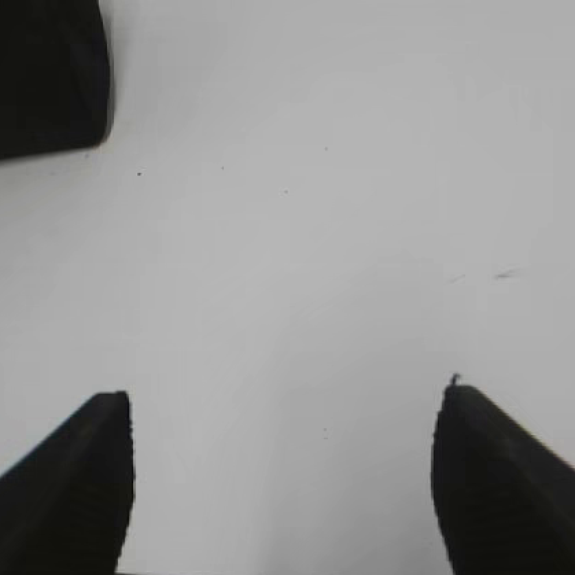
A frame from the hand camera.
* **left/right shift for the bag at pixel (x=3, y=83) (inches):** 6.3 left
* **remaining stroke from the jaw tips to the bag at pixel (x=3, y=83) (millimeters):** 321
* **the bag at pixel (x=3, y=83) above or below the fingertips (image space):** above
